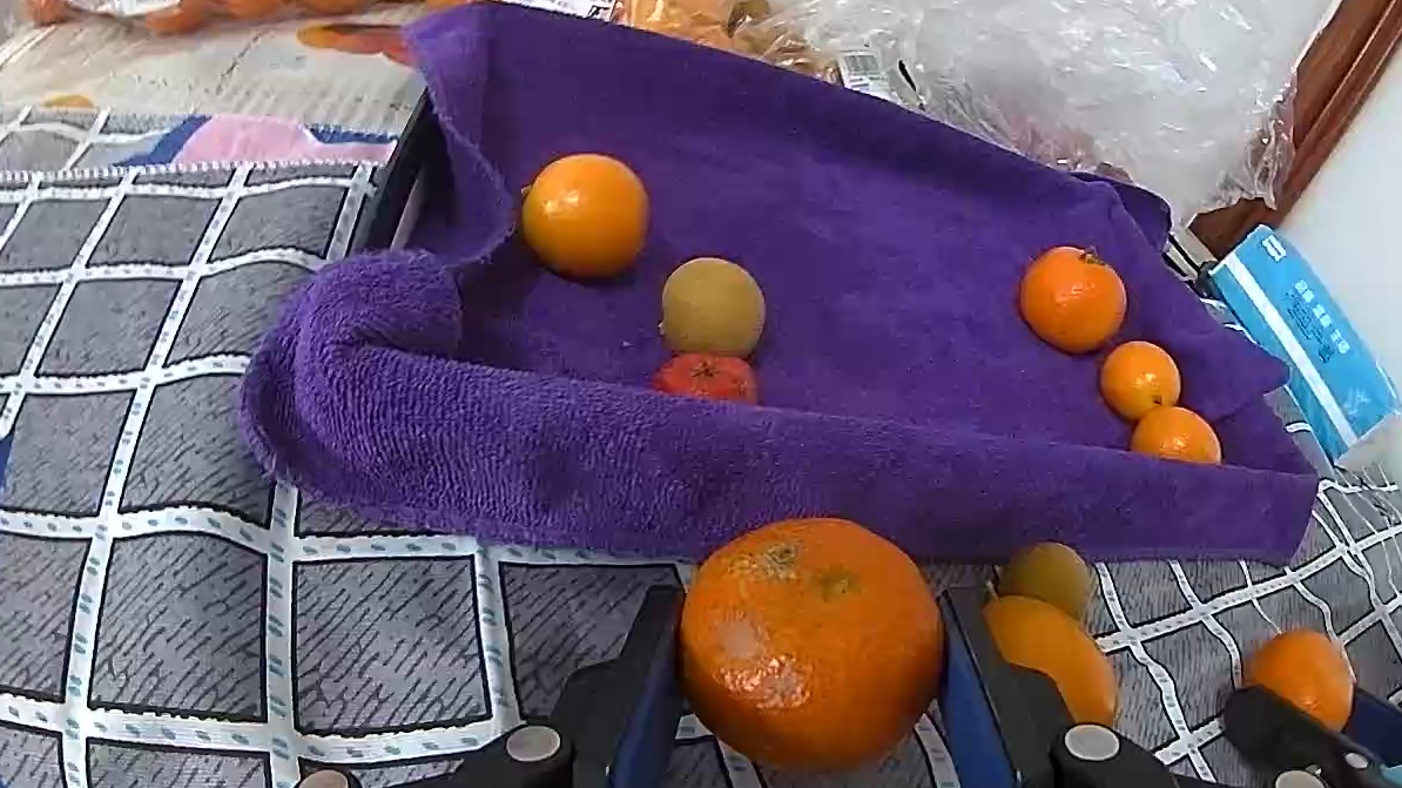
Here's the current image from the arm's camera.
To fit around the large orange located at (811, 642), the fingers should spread 4 centimeters.
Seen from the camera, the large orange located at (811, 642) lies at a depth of 10 centimeters.
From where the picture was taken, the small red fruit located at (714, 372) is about 15 centimeters away.
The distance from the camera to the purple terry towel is 11 centimeters.
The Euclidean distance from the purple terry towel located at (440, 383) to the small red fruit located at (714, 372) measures 6 centimeters.
